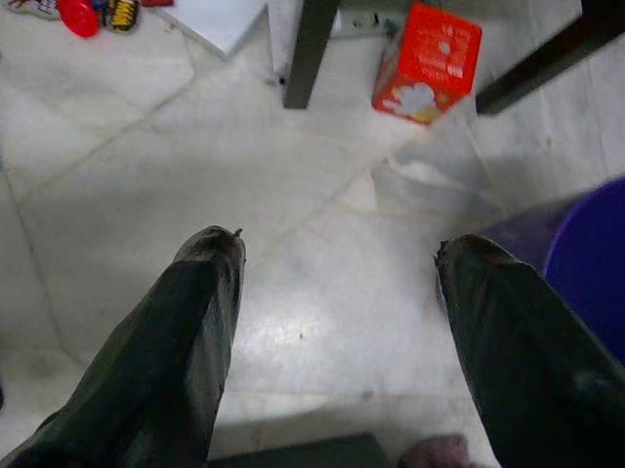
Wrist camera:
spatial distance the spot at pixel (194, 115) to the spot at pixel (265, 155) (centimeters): 13
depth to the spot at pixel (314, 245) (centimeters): 63
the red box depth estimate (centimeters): 56
